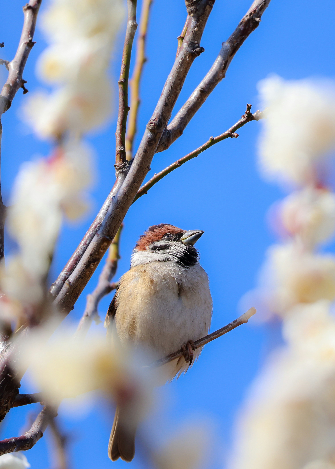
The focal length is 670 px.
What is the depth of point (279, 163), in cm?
12.6
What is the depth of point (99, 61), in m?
0.13
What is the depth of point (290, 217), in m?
0.13
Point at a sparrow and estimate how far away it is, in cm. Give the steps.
Pixel: (159, 309)
Endpoints: (125, 459), (178, 229)
Size in the image = √((178 - 125)² + (459 - 229)²) = 236 px
True size ≈ 12.8 cm
Distance from the camera = focal length × true size / size in the image = 670 × 12.8 / 236 = 36.3 cm
